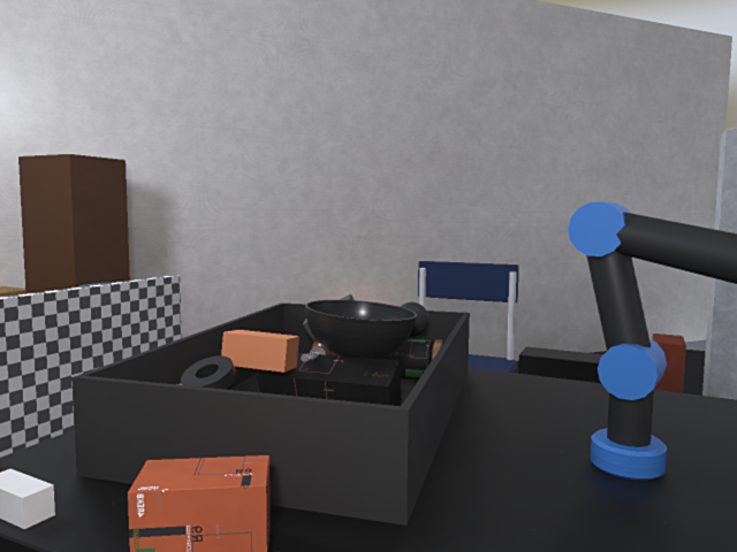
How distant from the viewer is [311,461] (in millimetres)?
615

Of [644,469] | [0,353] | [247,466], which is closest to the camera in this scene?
[247,466]

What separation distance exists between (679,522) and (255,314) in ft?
2.51

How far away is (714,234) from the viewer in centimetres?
61.3

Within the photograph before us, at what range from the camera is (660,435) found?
843mm

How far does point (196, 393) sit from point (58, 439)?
0.30m

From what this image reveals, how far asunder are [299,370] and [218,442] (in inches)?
9.64

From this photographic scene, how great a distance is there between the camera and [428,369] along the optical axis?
2.404ft

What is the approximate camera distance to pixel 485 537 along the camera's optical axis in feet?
1.88

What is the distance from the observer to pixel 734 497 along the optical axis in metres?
0.66

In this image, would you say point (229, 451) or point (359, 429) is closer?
point (359, 429)

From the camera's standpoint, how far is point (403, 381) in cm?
109.2

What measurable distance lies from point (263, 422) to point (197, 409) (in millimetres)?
79

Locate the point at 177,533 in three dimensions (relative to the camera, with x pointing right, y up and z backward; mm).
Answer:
(-164, -222, -507)

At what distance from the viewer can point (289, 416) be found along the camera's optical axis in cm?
61.7

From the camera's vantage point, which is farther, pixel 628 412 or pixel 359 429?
pixel 628 412

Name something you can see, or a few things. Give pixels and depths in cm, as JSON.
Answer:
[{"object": "block", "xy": [260, 350], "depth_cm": 84.2}, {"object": "box", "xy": [200, 505], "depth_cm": 50.7}, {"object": "bowl", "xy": [359, 331], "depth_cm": 85.8}]

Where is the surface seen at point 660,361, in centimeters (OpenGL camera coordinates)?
(35.0, -10.3, -70.6)
